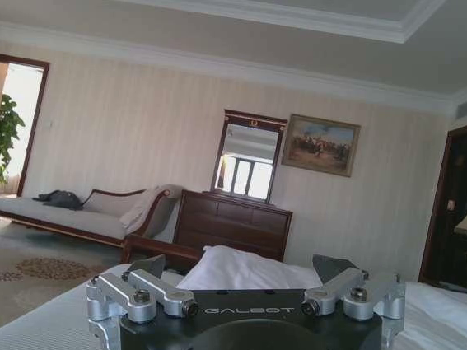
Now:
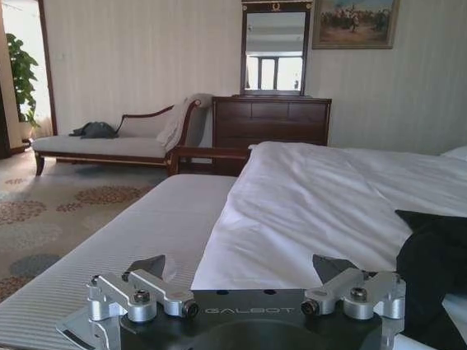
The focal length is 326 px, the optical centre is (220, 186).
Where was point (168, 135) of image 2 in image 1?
[132, 218]
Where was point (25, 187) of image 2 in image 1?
out of view
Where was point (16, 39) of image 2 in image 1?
[11, 100]
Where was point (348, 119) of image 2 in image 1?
[307, 233]
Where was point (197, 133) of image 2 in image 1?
[160, 222]
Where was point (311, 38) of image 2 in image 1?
[281, 155]
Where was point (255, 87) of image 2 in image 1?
[228, 185]
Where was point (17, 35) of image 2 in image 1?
[13, 97]
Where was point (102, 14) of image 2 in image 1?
[98, 97]
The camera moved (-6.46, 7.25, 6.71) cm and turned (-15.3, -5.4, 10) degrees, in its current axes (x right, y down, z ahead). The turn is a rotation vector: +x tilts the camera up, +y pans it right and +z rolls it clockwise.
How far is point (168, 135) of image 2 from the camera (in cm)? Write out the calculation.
Match in image 1: (132, 218)
Lens distortion: small
Without the rotation = (132, 218) rotated by (15.3, 5.4, -10) degrees = (163, 143)
Disparity in y = 143 - 135 = 8 px, too small to triangulate
Depth by eye: about 321.0 cm
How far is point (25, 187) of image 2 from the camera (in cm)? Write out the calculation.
Match in image 1: out of view, so can't triangulate
Depth by eye: about 300.6 cm
